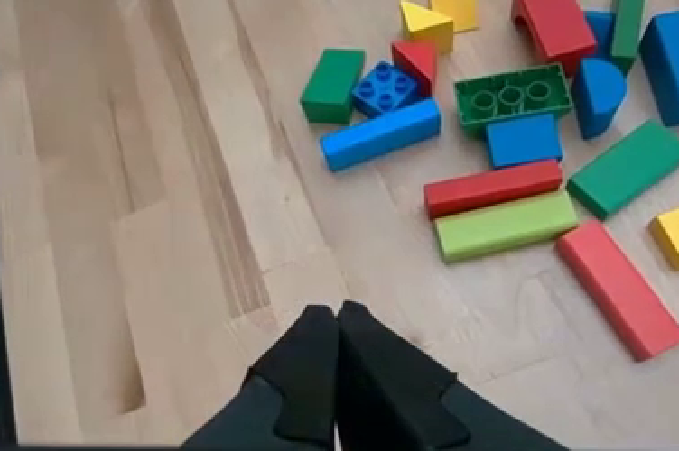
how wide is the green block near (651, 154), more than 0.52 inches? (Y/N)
Y

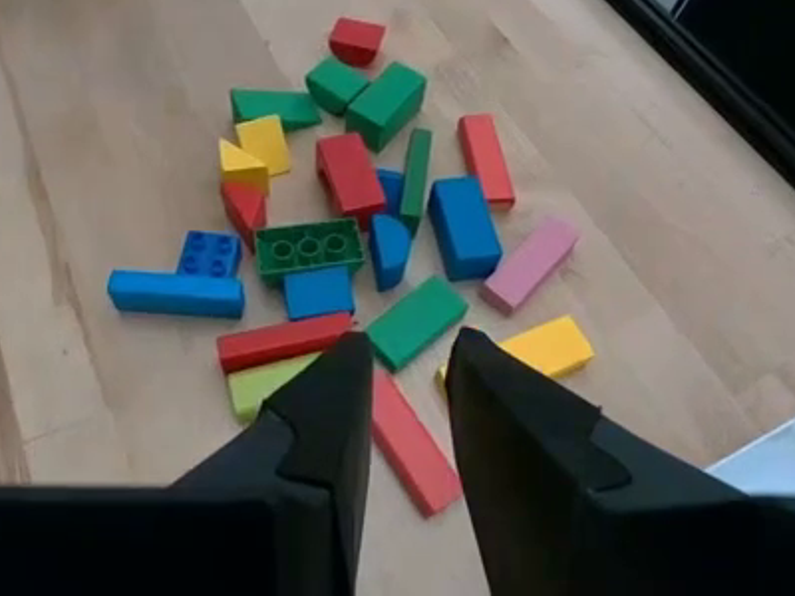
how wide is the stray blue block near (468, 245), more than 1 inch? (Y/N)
Y

